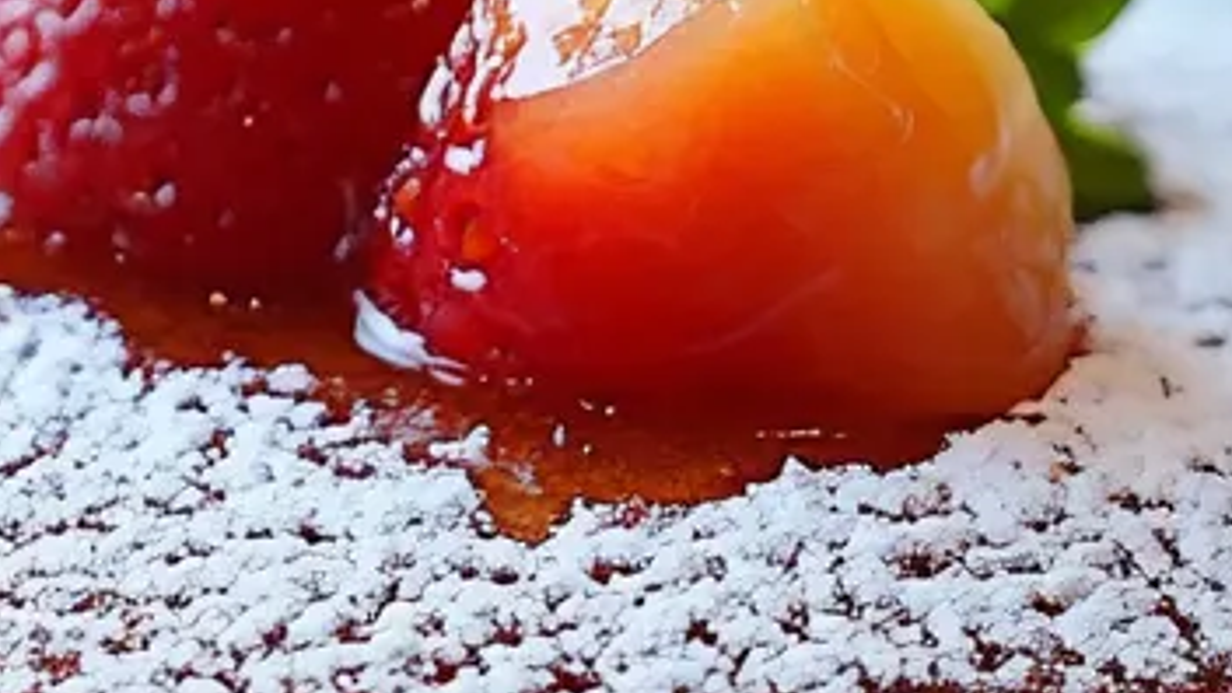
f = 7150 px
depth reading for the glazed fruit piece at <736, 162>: 0.300 meters.
